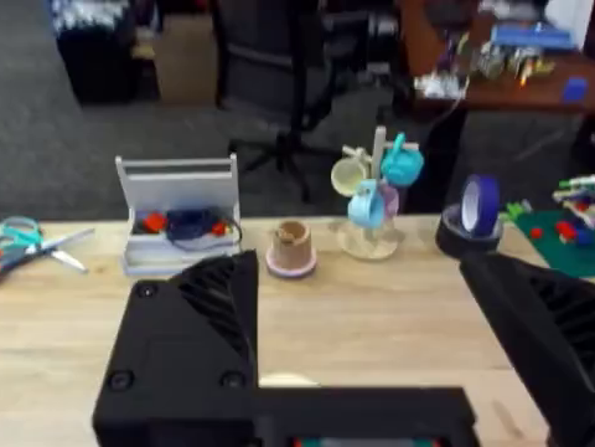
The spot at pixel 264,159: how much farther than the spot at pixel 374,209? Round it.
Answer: ~68in.
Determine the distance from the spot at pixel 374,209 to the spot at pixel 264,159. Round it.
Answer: ~70in.
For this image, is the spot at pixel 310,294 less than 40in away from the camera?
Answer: Yep.
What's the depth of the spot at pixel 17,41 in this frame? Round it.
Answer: ~169in.
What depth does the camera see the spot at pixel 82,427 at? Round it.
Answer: ~20in.
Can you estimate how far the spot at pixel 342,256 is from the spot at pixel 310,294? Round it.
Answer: ~4in.
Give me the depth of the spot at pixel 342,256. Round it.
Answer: ~29in.
